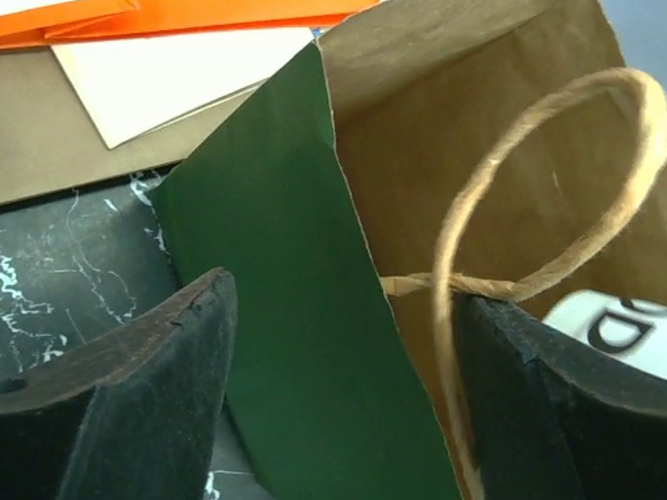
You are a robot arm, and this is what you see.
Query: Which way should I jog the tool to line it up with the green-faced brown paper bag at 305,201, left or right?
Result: left
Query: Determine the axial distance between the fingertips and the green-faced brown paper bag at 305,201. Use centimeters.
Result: 3.0
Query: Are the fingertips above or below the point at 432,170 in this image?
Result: below
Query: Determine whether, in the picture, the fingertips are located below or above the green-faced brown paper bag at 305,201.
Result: below
